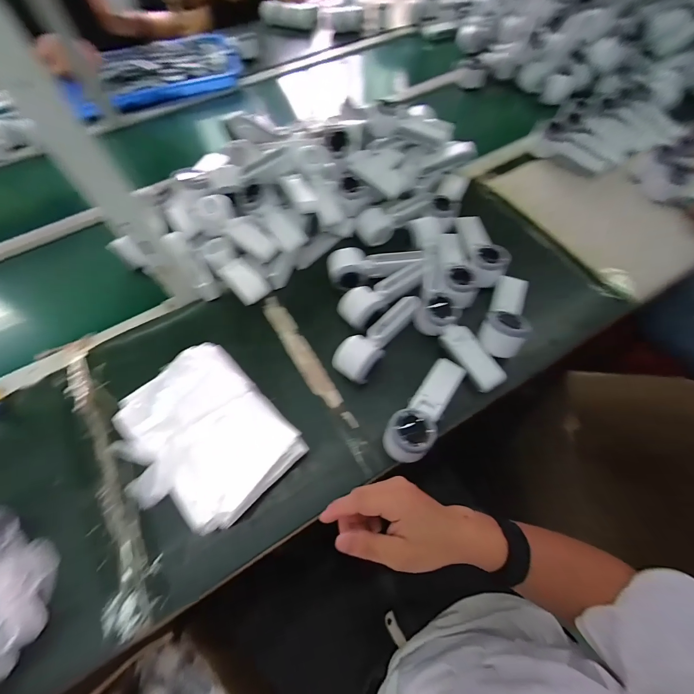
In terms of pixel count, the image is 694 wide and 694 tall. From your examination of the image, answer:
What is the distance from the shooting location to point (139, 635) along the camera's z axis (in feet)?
1.191

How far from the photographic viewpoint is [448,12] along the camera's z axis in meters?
1.023

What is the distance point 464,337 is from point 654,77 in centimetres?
87.8

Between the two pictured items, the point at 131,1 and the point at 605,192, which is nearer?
the point at 605,192

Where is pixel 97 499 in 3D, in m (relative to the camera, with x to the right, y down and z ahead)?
(-0.334, 0.204, 0.433)

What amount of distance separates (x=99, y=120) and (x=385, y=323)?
0.994 meters

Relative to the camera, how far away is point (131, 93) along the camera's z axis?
88.3 centimetres

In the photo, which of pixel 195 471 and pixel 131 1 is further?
pixel 131 1

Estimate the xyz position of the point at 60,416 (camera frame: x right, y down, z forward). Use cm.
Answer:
(-43.2, 10.4, 49.0)

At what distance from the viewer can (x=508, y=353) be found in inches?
18.45

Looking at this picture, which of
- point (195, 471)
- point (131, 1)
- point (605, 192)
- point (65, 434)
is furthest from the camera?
point (131, 1)

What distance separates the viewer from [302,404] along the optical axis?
485mm

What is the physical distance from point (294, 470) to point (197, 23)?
1.642 meters

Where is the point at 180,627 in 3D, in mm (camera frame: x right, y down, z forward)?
(-317, 533, 615)

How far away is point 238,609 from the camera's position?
60.5 cm

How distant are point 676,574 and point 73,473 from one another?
2.338 ft

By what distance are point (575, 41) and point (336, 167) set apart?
75.1cm

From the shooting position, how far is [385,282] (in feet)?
1.769

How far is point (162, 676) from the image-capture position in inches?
24.54

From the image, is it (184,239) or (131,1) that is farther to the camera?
(131,1)

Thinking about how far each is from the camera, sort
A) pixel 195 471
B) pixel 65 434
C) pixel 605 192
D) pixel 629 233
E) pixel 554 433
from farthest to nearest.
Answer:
pixel 554 433 > pixel 605 192 > pixel 629 233 > pixel 65 434 > pixel 195 471

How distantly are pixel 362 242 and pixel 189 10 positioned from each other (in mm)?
1301

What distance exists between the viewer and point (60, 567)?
0.404 metres
